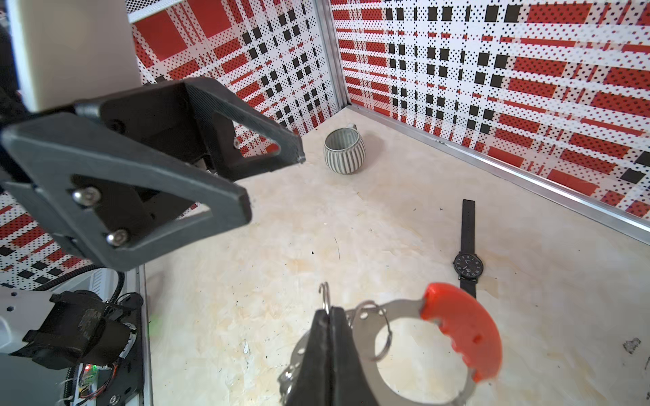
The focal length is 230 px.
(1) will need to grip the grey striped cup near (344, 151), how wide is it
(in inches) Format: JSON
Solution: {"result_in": 3.8}
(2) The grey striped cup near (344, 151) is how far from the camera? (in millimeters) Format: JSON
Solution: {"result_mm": 508}
